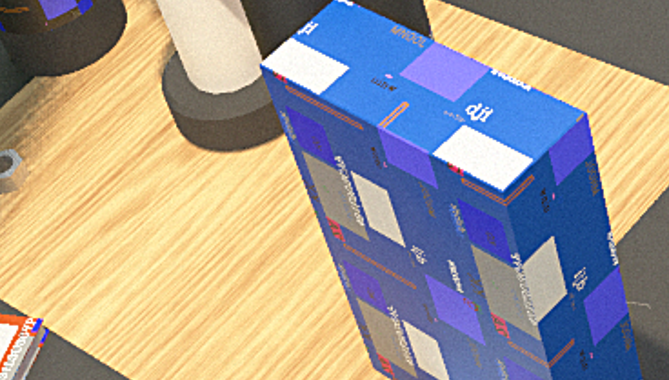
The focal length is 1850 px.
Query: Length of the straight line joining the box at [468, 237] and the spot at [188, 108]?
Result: 14.7 inches
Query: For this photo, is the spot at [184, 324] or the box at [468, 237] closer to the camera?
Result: the box at [468, 237]
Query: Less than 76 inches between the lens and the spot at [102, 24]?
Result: yes
